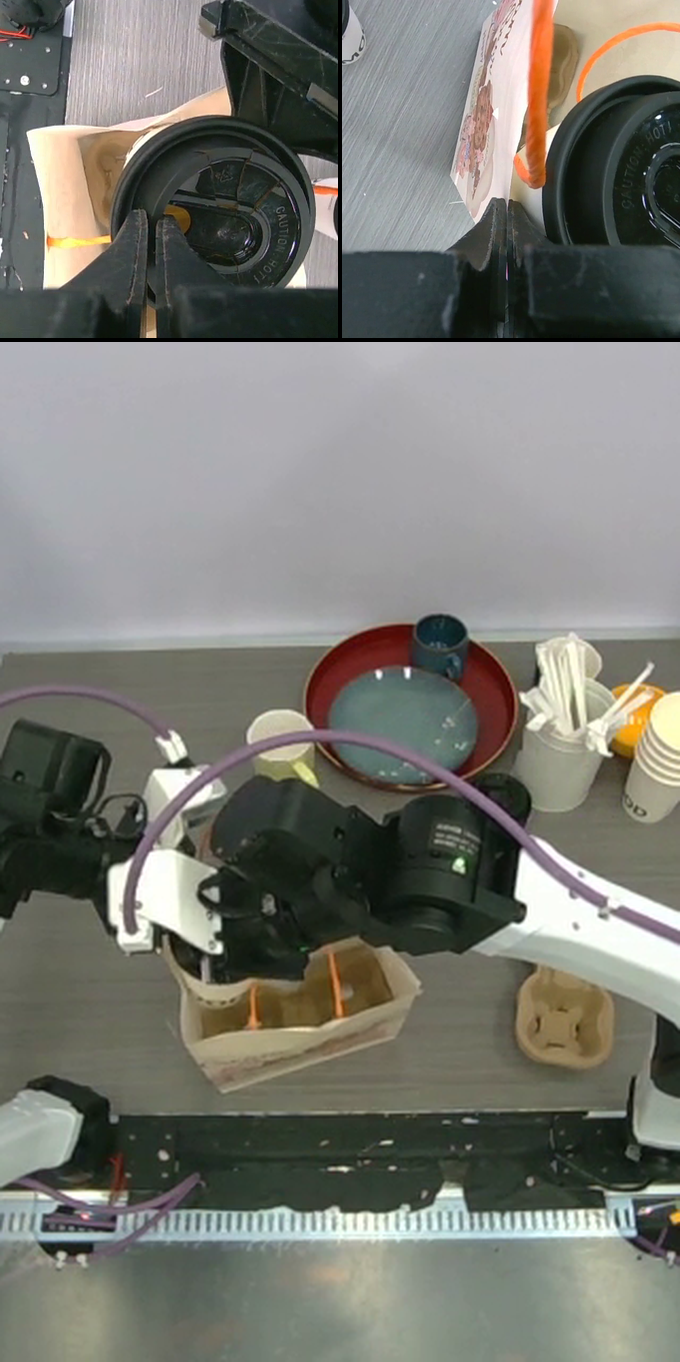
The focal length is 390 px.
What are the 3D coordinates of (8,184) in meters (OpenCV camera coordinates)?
(-0.180, 0.017, 0.432)

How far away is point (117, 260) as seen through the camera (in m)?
0.092

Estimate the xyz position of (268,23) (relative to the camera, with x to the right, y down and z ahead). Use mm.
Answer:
(30, -43, 117)

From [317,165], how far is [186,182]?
1.362ft

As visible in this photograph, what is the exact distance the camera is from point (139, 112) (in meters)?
0.463

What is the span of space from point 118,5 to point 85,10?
0.039 m

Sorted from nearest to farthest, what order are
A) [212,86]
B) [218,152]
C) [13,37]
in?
[218,152] → [13,37] → [212,86]

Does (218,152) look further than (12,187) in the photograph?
No

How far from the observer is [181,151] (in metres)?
0.144

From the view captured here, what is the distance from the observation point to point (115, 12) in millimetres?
453

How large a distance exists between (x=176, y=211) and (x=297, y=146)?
61mm

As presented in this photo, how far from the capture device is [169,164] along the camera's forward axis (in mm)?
142

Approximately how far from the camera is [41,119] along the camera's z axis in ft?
1.443

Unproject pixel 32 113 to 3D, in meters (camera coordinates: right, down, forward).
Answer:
(-0.154, -0.063, 0.437)

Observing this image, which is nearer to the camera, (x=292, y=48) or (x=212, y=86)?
(x=292, y=48)

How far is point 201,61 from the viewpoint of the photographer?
0.477 m

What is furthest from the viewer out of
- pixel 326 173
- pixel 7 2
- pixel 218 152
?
pixel 326 173

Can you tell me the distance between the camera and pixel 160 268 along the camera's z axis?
0.088 metres

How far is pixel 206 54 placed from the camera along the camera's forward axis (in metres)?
0.478

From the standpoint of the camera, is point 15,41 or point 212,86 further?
point 212,86

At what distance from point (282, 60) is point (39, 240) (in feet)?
1.280

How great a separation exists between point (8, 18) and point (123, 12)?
0.422 feet

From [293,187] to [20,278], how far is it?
0.382 metres
